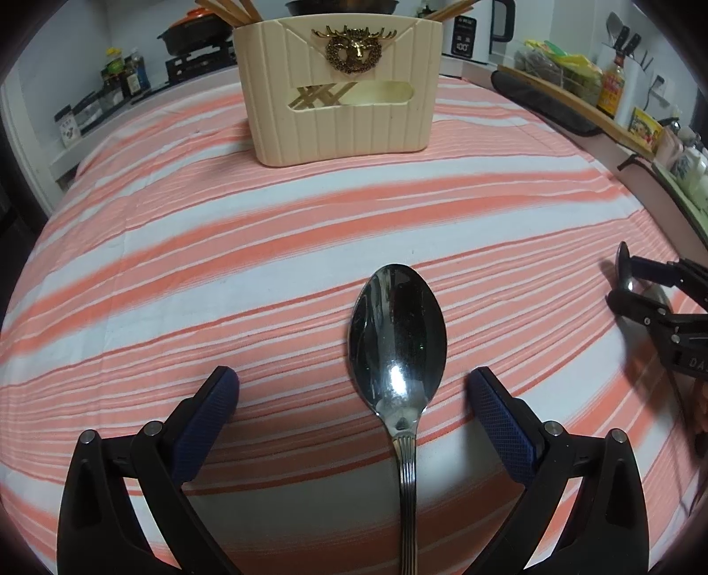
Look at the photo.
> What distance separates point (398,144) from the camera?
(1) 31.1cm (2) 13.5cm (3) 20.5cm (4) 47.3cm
3
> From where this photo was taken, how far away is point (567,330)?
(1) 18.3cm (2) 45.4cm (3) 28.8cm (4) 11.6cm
4
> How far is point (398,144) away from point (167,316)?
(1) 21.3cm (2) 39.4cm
1
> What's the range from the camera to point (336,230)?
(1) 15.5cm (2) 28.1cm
1
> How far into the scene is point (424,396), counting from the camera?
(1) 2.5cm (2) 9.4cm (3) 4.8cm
2
